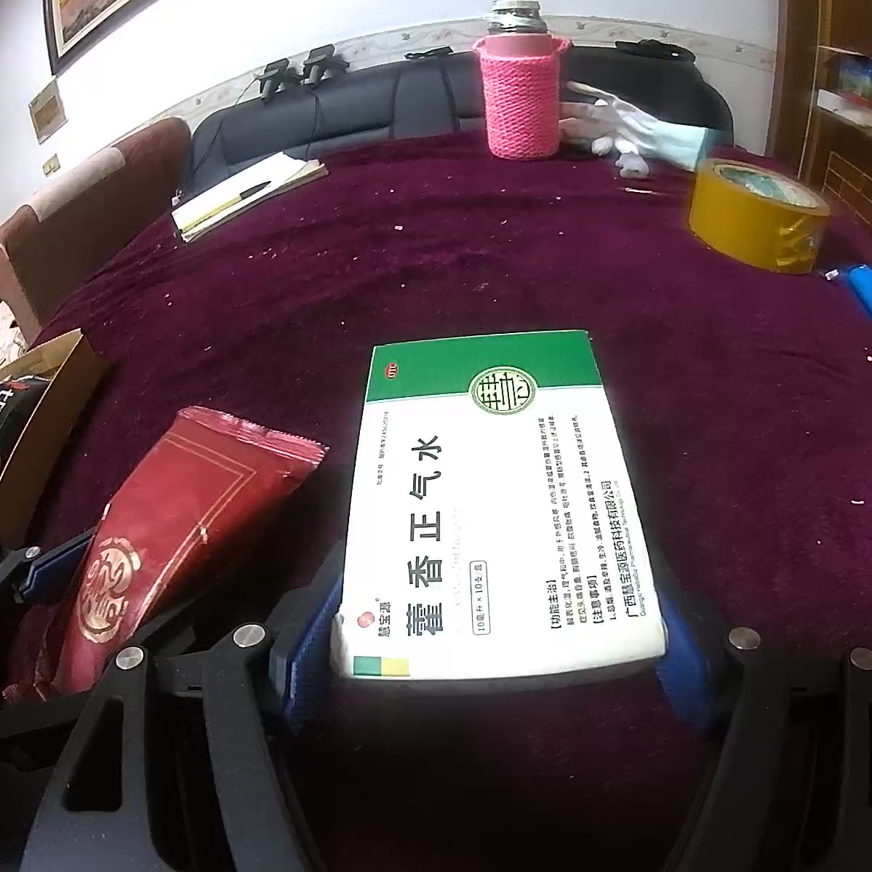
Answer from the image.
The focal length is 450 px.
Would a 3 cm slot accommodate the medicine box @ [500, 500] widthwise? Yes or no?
no
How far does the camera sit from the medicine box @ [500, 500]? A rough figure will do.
Depth: 10 cm.
